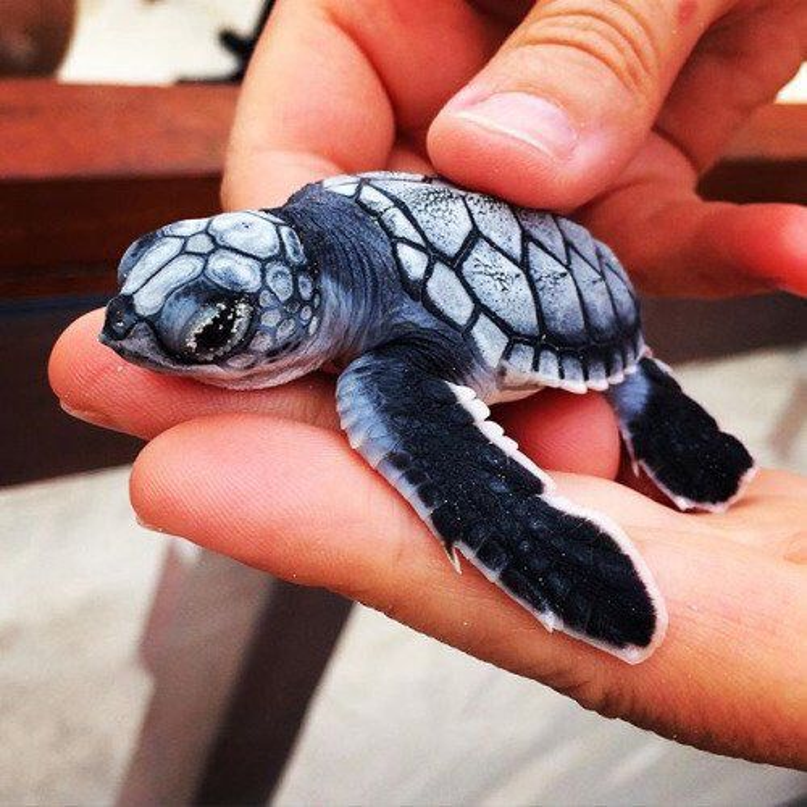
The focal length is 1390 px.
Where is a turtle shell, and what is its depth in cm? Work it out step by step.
Position in the image: (507, 280)
Edges: (339, 176), (636, 360)
Apparent size = √((636 − 339)² + (360 − 176)²) = 349 px
Actual size ≈ 4.2 cm
Depth = focal length × actual size / apparent size = 1390 × 4.2 / 349 = 16.7 cm
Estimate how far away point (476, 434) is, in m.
0.149
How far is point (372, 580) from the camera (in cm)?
13.8
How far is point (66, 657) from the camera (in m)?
0.191
